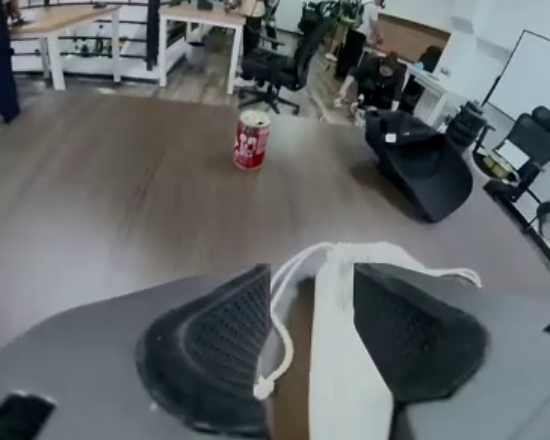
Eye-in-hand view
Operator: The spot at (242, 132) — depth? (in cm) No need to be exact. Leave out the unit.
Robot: 34
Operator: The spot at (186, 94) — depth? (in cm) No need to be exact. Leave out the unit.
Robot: 194
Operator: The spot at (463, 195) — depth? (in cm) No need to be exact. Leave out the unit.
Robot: 38
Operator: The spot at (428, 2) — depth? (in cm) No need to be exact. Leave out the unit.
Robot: 194
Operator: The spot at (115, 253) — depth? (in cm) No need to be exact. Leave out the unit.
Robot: 26
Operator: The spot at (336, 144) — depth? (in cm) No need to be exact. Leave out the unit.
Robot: 49
